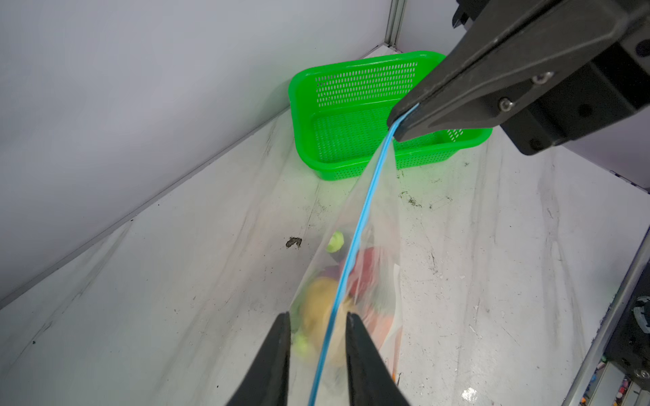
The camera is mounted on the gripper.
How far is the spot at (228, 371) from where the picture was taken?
14.0 inches
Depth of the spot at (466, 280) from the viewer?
15.7 inches
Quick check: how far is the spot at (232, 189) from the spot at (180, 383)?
12.8 inches
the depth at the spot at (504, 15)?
3.7 inches
